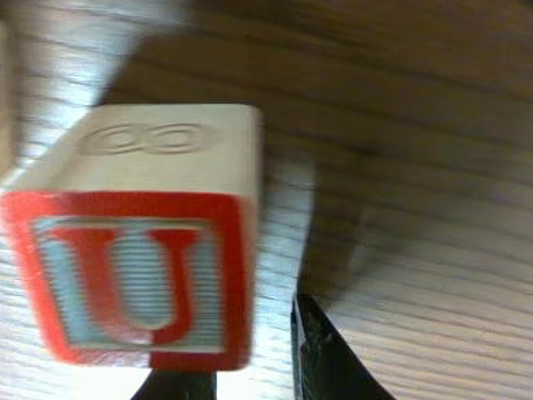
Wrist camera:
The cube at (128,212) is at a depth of 5.1cm.
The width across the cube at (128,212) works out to 3.0cm.
